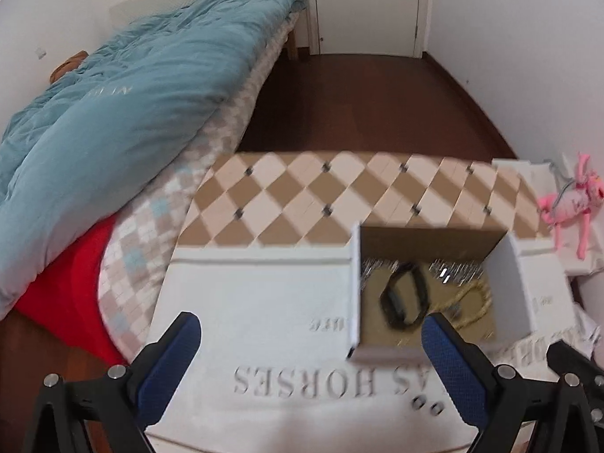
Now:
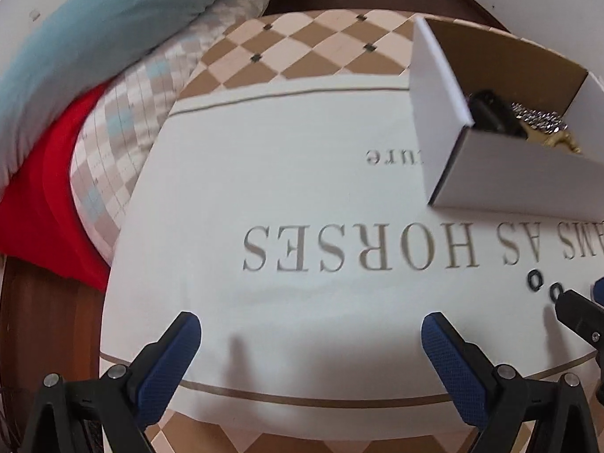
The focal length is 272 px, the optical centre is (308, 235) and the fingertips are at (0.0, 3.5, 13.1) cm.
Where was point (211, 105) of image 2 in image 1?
[205, 260]
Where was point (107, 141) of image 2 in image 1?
[126, 276]
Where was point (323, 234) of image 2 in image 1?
[281, 374]
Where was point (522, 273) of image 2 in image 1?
[408, 398]
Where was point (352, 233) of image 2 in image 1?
[298, 375]
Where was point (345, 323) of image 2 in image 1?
[292, 424]
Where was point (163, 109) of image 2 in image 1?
[167, 247]
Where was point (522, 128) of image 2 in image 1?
[428, 297]
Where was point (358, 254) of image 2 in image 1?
[301, 388]
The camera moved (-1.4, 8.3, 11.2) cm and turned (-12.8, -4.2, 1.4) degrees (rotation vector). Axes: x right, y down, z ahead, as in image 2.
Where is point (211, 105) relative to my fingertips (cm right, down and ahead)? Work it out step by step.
Same point in image 1: (205, 260)
Lens distortion: too large to triangulate
Estimated depth ≈ 22.5 cm
Right of the camera ≈ -9.3 cm
Down from the camera ≈ -12.3 cm
Offset = (right, down, depth) − fingertips = (-9.3, -12.3, 22.5) − (0.0, 3.5, 13.1) = (-9.3, -15.8, 9.4) cm
Is that point where the fingertips would close? no
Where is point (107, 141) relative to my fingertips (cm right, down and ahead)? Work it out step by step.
Same point in image 1: (126, 276)
Lens distortion: too large to triangulate
Estimated depth ≈ 20.3 cm
Right of the camera ≈ -20.0 cm
Down from the camera ≈ -9.4 cm
Offset = (right, down, depth) − fingertips = (-20.0, -9.4, 20.3) − (0.0, 3.5, 13.1) = (-20.0, -12.9, 7.2) cm
Is that point where the fingertips would close? no
